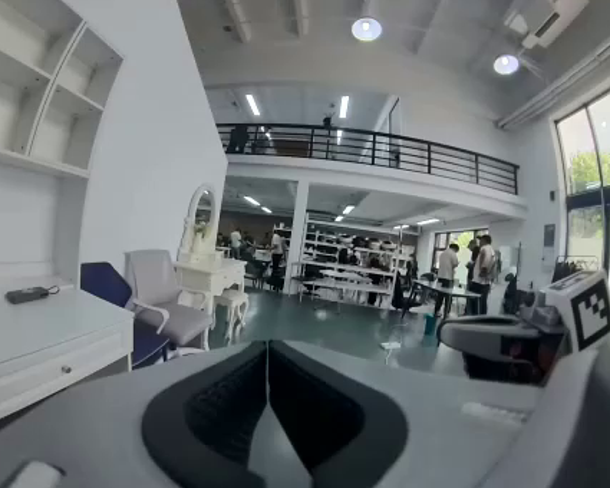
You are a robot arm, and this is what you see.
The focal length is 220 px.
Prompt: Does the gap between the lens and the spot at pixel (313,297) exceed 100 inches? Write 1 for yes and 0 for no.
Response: 1

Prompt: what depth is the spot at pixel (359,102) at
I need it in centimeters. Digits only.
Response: 513.1

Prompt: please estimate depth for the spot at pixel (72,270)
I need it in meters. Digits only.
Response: 0.642

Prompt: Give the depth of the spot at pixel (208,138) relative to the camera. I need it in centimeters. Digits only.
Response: 205.0

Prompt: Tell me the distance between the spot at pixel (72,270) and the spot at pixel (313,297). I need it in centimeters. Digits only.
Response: 430.0

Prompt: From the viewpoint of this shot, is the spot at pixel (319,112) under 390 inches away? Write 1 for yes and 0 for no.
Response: 1

